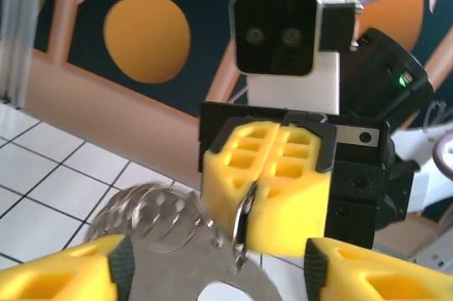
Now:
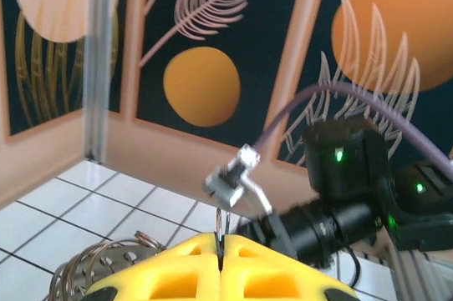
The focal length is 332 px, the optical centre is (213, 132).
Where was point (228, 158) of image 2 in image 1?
[166, 120]
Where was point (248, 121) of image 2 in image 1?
[193, 84]
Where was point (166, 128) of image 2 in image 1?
[101, 79]
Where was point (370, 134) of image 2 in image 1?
moved
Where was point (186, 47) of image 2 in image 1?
out of view
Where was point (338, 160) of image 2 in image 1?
moved
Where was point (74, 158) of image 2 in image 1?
out of view
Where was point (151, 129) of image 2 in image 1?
[84, 77]
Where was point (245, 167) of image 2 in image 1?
moved
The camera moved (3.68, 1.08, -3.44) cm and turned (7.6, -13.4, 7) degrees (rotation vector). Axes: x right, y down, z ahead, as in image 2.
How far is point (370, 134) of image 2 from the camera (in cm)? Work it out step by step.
Same point in image 1: it moved, so can't triangulate
Estimated depth: about 28.9 cm
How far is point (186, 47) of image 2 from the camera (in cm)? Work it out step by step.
Same point in image 1: out of view, so can't triangulate
Estimated depth: about 70.9 cm
